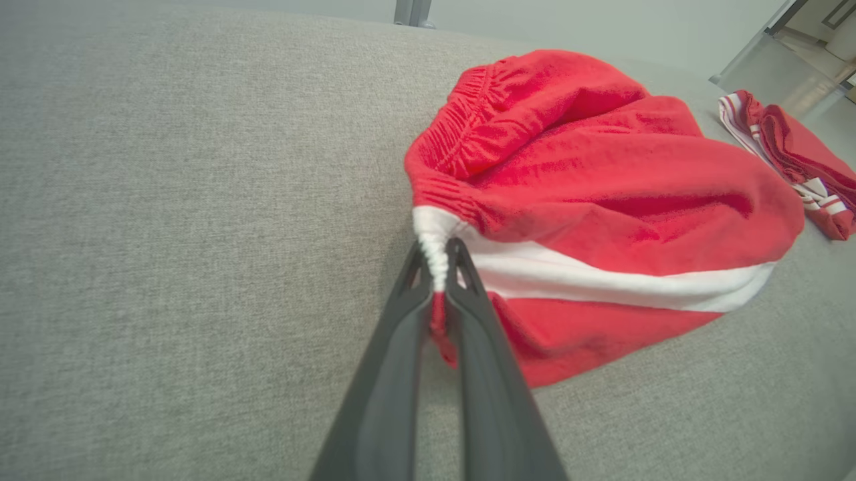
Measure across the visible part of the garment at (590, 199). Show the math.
True size ≈ 16.6 cm
Edge pixels: (535, 52), (645, 345)
Apparent size = √((645 - 535)² + (345 - 52)²) = 313 px
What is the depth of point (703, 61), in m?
0.911
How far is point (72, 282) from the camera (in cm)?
12.4
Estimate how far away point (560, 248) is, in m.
0.145
